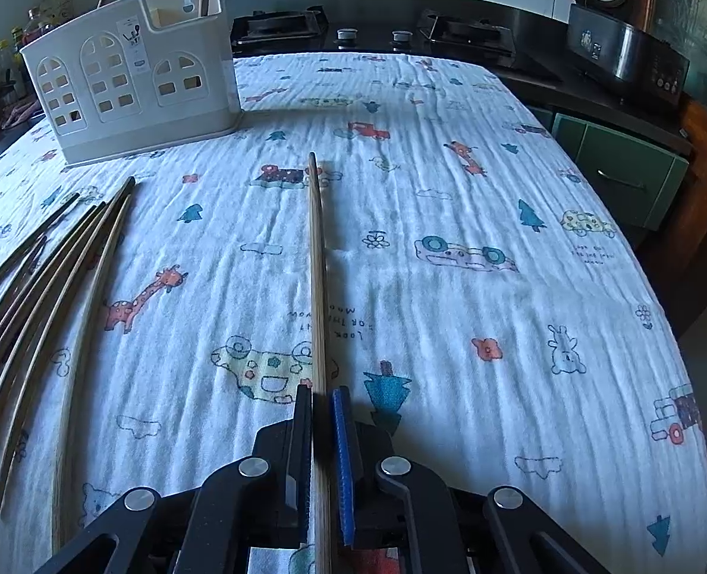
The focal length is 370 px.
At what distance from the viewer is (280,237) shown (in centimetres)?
19.0

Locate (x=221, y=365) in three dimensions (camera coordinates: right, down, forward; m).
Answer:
(-0.053, 0.031, 0.139)

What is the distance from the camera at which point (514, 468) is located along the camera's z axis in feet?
0.369

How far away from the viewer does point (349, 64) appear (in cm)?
44.4

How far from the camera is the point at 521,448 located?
11.8 centimetres

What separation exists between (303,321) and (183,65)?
0.234 metres

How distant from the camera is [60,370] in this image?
0.130m

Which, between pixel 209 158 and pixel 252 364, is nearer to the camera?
pixel 252 364

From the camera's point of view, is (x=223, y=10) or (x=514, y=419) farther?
(x=223, y=10)

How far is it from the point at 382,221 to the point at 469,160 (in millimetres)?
110

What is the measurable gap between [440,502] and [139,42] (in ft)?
1.076

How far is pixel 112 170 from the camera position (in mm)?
256

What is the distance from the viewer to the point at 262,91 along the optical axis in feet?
1.192

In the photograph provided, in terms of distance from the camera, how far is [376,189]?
0.222m

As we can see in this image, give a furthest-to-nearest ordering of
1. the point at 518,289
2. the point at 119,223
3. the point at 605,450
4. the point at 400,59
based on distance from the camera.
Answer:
1. the point at 400,59
2. the point at 119,223
3. the point at 518,289
4. the point at 605,450

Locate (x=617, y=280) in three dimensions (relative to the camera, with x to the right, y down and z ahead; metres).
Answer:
(0.160, -0.006, 0.179)

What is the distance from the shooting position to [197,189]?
224 millimetres

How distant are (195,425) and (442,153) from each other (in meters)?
0.244

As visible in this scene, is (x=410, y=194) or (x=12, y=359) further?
(x=410, y=194)

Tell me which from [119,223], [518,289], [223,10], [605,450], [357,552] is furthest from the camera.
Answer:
[223,10]

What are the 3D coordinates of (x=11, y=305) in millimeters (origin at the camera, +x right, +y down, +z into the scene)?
(-214, 8, 155)

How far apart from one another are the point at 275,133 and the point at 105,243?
0.161 metres

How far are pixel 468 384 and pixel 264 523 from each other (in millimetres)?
98
